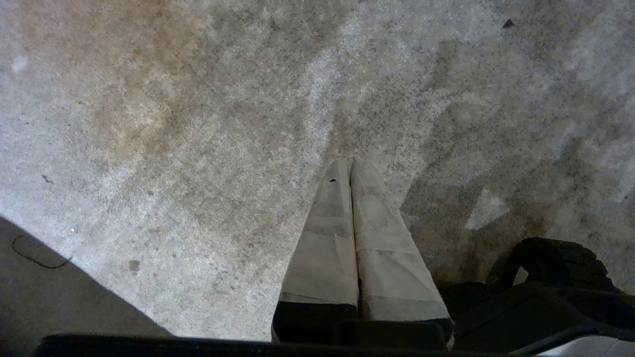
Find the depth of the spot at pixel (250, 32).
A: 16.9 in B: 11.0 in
A
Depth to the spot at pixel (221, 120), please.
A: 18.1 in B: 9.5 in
A
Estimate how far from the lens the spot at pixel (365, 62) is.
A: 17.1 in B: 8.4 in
A
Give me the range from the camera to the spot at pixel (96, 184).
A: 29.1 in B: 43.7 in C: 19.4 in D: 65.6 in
C
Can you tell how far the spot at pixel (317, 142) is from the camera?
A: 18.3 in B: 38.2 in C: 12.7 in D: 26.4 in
A
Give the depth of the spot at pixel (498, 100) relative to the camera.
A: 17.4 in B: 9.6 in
A
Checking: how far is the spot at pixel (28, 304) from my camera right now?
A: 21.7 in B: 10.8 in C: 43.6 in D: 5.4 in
A
